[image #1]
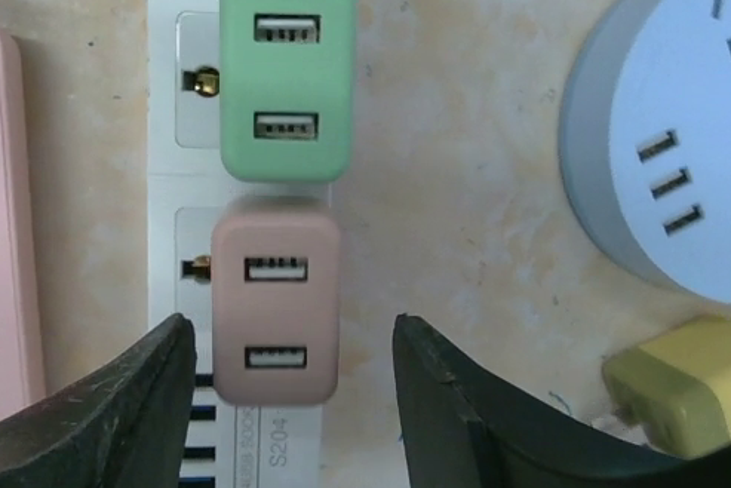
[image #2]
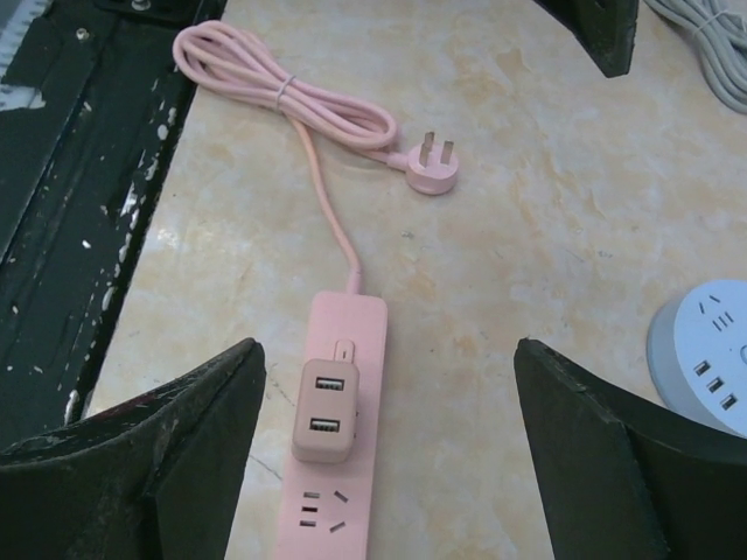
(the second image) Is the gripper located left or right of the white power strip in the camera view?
left

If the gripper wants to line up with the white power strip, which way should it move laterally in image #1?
left

